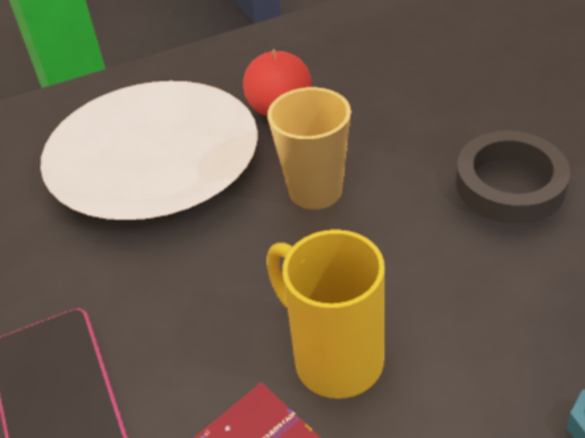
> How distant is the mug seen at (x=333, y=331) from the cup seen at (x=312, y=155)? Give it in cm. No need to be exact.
Close to 19 centimeters.
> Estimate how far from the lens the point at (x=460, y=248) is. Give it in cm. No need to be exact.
It's 69 centimeters away.
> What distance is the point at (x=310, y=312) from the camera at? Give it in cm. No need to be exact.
Somewhere near 52 centimeters.
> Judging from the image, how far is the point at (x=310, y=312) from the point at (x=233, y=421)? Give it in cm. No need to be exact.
It comes to 11 centimeters.
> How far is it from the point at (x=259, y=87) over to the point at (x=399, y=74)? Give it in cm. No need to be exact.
About 18 centimeters, straight-line.
